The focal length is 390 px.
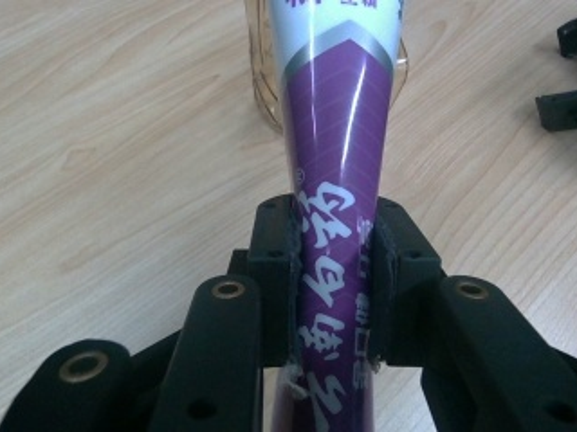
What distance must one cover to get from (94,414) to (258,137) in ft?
0.668

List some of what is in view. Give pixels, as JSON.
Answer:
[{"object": "amber glass cup", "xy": [264, 76]}]

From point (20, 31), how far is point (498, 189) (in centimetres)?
33.5

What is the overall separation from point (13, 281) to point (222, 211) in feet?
0.360

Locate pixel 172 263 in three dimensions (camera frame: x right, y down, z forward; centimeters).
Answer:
(-6.0, 2.5, 20.3)

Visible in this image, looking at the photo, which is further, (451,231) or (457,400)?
(451,231)

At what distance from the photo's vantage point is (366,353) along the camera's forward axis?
8.9 centimetres

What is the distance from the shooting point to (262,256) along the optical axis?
0.078m

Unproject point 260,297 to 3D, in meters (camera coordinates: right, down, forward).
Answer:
(-0.005, 0.015, 0.073)

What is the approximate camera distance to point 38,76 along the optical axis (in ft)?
0.838

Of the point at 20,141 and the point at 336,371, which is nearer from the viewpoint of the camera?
the point at 336,371

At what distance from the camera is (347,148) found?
0.284 feet

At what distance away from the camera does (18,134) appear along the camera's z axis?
0.770ft

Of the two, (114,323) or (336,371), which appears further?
(114,323)

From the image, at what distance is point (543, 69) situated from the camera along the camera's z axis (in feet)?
0.909

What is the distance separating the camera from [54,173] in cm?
22.4

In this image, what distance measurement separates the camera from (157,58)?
266 mm

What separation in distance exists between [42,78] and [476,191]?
0.929 feet
